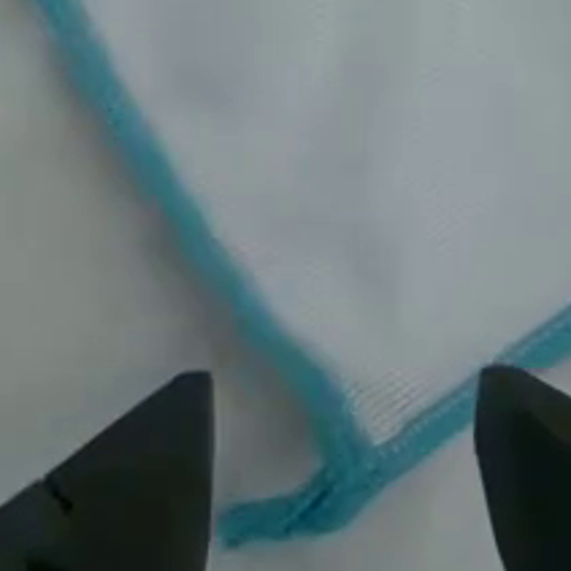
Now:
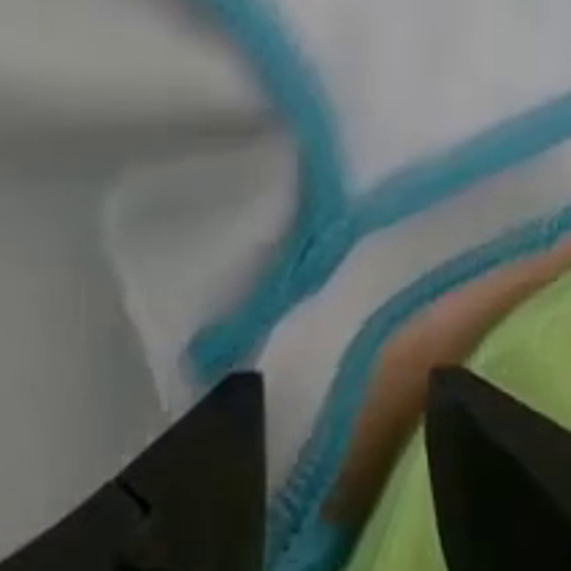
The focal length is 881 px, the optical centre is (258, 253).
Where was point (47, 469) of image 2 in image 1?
out of view
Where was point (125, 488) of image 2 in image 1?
on the gripper
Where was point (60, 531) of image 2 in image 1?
on the gripper
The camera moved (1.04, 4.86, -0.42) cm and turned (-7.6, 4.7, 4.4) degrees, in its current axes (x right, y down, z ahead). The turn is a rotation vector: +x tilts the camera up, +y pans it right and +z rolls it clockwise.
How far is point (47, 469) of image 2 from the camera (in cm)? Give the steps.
In image 1: out of view, so can't triangulate
Estimated depth ≈ 13.6 cm
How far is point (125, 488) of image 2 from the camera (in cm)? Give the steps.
In image 1: it moves with the camera, so can't triangulate
Estimated depth ≈ 7.2 cm
